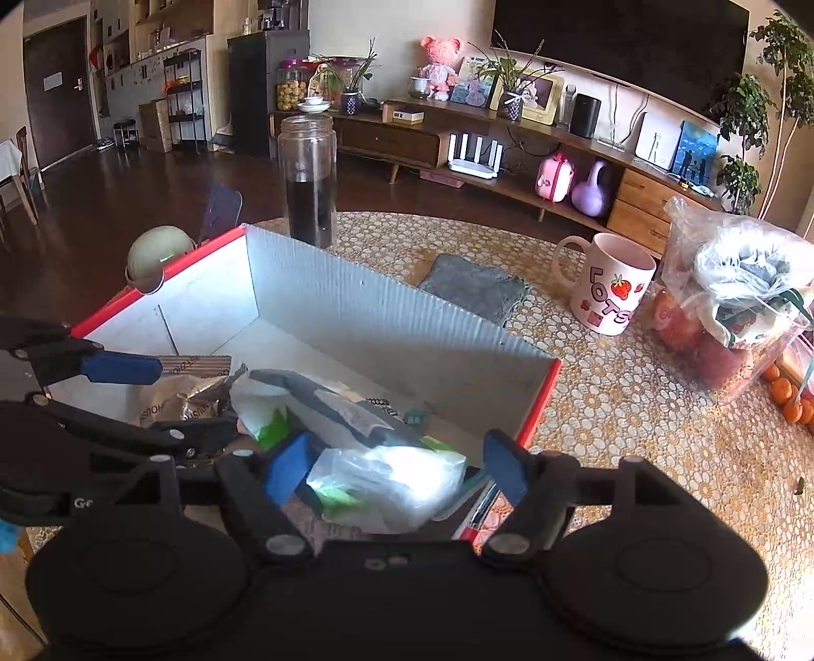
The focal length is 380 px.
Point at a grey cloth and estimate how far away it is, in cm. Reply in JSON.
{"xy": [473, 290], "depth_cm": 41.6}
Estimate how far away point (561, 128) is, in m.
1.482
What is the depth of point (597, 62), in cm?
116.4
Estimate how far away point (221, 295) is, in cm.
31.2
